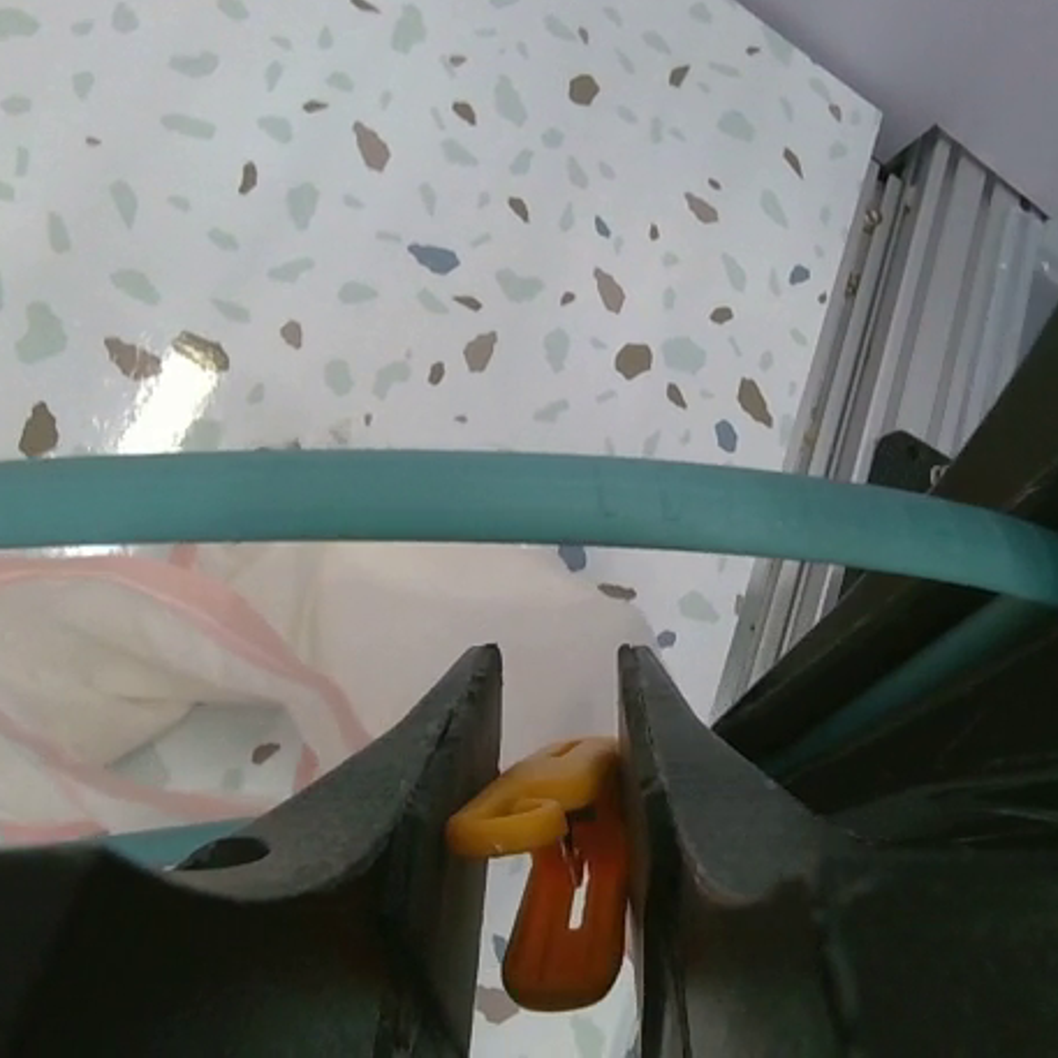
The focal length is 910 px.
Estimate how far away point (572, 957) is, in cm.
9.9
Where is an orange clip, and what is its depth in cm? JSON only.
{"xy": [554, 809], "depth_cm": 10.1}
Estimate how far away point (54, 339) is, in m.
0.314
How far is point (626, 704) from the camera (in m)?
0.124
